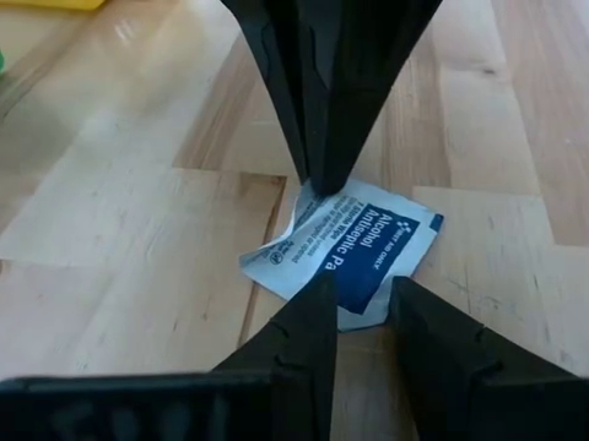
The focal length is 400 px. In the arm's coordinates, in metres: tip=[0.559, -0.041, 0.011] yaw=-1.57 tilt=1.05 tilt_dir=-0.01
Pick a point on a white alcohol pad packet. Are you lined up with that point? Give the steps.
White alcohol pad packet: pixel (347, 239)
Spot straight below the gripper: (369, 292)
Gap right in the image ~ -0.007 m
Gap up in the image ~ 0.009 m
Image right, in the arm's axes = (cos(yaw), sin(yaw)) = (cos(-1.57), sin(-1.57)) = (0.001, -1.000)
Image up, in the arm's axes = (-sin(yaw), cos(yaw)) = (1.000, 0.001)
Move = gap right * image right + gap up * image up = -0.007 * (0.001, -1.000) + 0.009 * (1.000, 0.001) = (0.009, 0.007) m
Target = tip + move = (0.559, -0.041) + (0.009, 0.007) = (0.568, -0.034) m
Length of the move = sqrt(0.009**2 + 0.007**2) = 0.011 m
Lined up (within 0.02 m)? 0.011 < 0.02, so yes
